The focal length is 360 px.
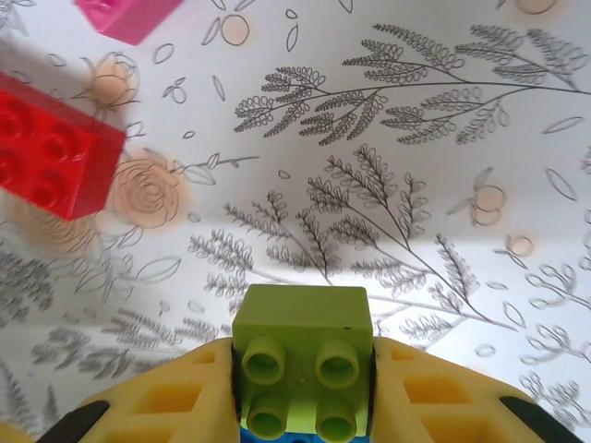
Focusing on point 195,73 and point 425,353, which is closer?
point 425,353

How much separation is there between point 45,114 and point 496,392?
138 mm

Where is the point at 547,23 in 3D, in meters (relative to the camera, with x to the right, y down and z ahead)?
(0.072, -0.057, 0.104)

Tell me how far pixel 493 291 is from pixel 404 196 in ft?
0.155

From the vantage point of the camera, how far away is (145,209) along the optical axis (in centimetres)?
13.5

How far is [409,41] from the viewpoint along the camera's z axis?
10.9cm

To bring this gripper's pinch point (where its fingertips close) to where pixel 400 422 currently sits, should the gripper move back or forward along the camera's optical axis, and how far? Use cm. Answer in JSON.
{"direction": "back", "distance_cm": 3.7}

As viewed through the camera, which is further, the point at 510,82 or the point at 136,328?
the point at 136,328

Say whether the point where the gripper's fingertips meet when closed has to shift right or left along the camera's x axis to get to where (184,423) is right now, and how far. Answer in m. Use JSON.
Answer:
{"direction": "left", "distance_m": 0.019}

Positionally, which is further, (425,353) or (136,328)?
(136,328)

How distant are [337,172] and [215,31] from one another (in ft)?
0.198

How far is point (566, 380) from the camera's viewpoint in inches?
5.18

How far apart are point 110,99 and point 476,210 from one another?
132mm

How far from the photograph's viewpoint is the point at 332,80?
0.378 ft

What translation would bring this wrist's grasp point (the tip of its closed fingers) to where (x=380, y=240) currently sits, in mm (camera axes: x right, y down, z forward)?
(28, -29, 34)

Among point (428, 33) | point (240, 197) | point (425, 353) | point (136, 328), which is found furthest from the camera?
point (136, 328)

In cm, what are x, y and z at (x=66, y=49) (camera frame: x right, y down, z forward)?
(-8.0, -6.0, 12.3)

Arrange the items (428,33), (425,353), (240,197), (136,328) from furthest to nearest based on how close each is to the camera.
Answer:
(136,328)
(240,197)
(428,33)
(425,353)

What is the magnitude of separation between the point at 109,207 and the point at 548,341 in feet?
0.558

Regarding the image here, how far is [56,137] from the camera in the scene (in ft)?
0.357

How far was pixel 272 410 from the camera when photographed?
0.080 m

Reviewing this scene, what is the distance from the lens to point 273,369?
0.080m

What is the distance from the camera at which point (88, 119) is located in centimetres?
12.4

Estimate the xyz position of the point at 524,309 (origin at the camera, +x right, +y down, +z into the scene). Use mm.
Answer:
(80, 31, 127)

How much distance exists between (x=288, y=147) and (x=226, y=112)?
0.079 feet

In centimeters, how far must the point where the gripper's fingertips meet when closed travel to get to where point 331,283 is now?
4.4

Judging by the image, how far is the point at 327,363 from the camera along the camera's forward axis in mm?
80
